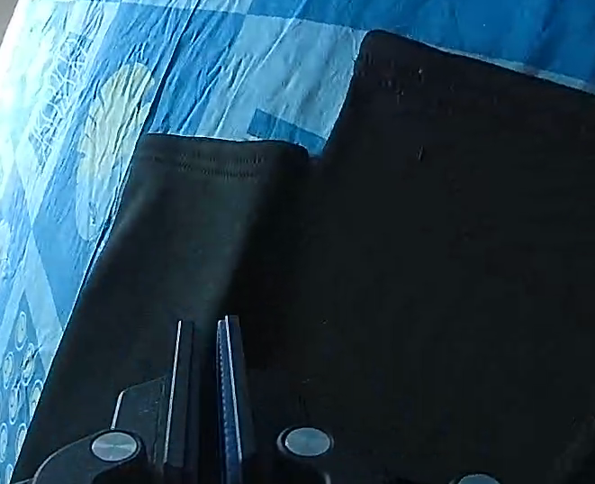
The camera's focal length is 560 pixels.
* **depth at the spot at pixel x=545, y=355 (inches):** 4.1
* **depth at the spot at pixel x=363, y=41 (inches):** 6.4
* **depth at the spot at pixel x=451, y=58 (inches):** 5.3
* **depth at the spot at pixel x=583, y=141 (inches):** 4.2
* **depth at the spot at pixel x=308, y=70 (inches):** 7.6
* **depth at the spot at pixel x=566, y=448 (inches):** 3.7
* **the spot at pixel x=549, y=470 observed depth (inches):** 3.8
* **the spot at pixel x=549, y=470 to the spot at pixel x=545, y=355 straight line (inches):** 0.9
